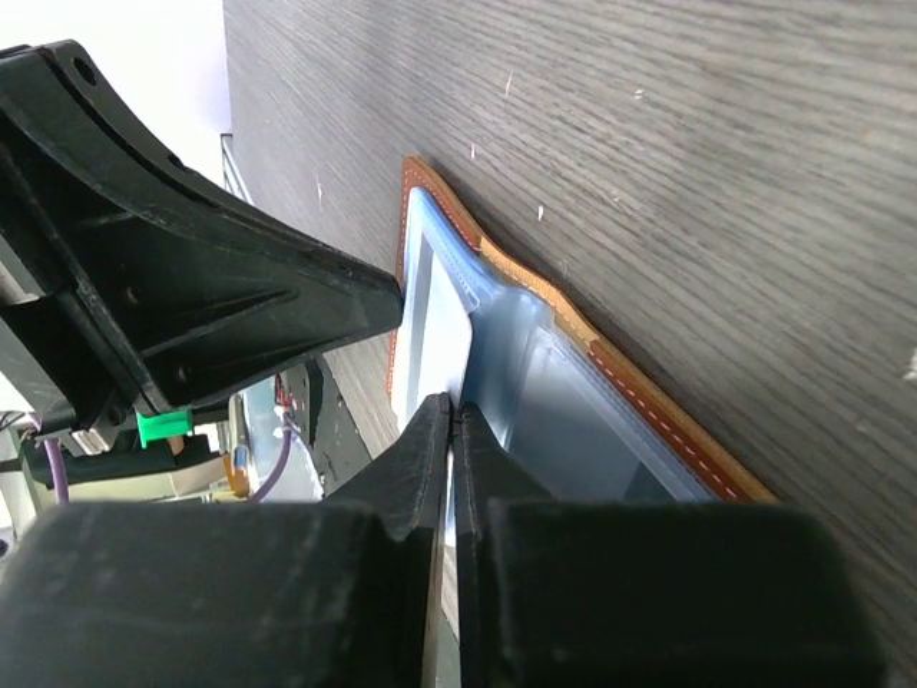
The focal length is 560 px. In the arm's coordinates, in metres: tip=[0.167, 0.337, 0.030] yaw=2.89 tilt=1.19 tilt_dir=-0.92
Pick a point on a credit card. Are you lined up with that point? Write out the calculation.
Credit card: pixel (437, 323)
Where the gripper would land if lowered vertically: (500, 402)
Error right in the picture ≈ -0.014 m
Error up in the picture ≈ 0.021 m
Picture right, in the arm's axes = (cos(yaw), sin(yaw)) = (cos(2.89), sin(2.89)) = (-0.969, 0.249)
Picture up, in the arm's axes = (-sin(yaw), cos(yaw)) = (-0.249, -0.969)
Move = error right * picture right + error up * picture up = -0.014 * (-0.969, 0.249) + 0.021 * (-0.249, -0.969) = (0.008, -0.024) m
New position = tip + move = (0.167, 0.337) + (0.008, -0.024) = (0.175, 0.313) m
Length of the move = sqrt(0.008^2 + (-0.024)^2) = 0.025 m
Lined up (within 0.02 m)? 0.025 >= 0.02, so no
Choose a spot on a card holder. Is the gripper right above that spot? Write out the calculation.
Card holder: pixel (645, 396)
Where the gripper would land if lowered vertically: (500, 402)
Error right in the picture ≈ 0.056 m
Error up in the picture ≈ 0.020 m
Picture right, in the arm's axes = (cos(yaw), sin(yaw)) = (cos(2.89), sin(2.89)) = (-0.969, 0.249)
Picture up, in the arm's axes = (-sin(yaw), cos(yaw)) = (-0.249, -0.969)
Move = error right * picture right + error up * picture up = 0.056 * (-0.969, 0.249) + 0.020 * (-0.249, -0.969) = (-0.059, -0.005) m
New position = tip + move = (0.167, 0.337) + (-0.059, -0.005) = (0.108, 0.332) m
Length of the move = sqrt((-0.059)^2 + (-0.005)^2) = 0.059 m
Lined up (within 0.02 m)? 0.059 >= 0.02, so no
